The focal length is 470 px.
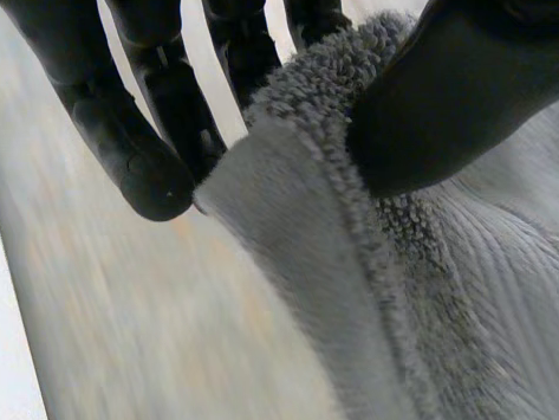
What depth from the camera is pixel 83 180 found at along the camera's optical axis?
0.624 m

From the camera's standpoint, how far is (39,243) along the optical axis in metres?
0.607

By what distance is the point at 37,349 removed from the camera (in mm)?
567

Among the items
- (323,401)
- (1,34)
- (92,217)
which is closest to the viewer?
(323,401)

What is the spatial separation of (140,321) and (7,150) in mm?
318

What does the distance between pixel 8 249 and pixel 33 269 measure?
0.155ft

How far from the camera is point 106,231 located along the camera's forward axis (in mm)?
598

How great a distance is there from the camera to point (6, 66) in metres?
0.697

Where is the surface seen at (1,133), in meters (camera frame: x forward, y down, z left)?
(0.665, -0.109, 0.392)

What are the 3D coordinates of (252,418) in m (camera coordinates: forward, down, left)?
(0.509, 0.231, 0.030)

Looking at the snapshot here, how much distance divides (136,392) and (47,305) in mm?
160

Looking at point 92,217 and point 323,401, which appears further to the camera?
point 92,217

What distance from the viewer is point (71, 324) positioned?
57.0 centimetres

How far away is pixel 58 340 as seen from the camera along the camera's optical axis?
566 millimetres

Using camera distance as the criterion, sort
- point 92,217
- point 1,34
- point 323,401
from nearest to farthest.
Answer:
point 323,401 < point 92,217 < point 1,34

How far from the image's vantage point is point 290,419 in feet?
1.651

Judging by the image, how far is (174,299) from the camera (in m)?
0.559

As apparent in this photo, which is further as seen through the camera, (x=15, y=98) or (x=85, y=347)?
(x=15, y=98)

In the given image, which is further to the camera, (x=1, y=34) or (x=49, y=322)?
(x=1, y=34)

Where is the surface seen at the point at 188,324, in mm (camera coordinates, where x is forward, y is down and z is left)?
(548, 136, 107)

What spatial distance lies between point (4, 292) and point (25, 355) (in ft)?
0.270

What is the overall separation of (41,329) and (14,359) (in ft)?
0.143

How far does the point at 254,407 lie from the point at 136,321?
0.572 feet
